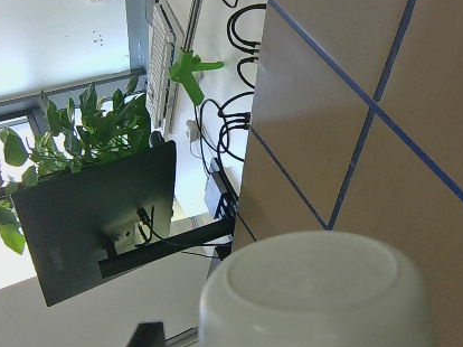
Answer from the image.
### Is the cup @ column 319, row 325 less than 1.2 inches from where the fingers end?
No.

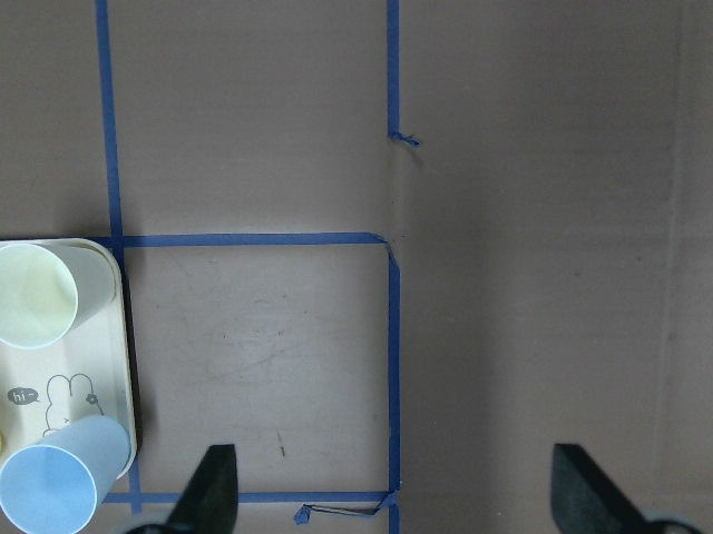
### Is the pale green cup @ column 39, row 296 less than 10 inches from where the fingers end?
No.

